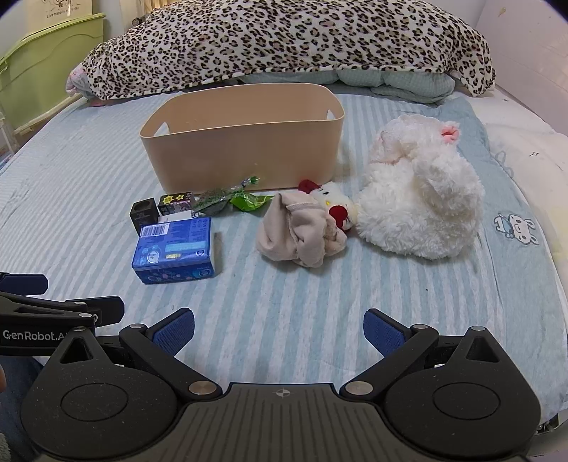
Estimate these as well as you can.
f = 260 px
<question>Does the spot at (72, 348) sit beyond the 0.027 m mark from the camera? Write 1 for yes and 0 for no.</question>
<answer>1</answer>
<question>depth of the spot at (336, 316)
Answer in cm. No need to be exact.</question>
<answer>26 cm</answer>
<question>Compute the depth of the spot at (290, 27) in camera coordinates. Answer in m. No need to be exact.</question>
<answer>0.53 m</answer>
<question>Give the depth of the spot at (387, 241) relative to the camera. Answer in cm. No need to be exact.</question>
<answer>29 cm</answer>
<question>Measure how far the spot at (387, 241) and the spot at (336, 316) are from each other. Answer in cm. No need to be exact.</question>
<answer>10 cm</answer>
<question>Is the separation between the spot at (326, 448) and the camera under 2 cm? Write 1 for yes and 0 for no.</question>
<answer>0</answer>
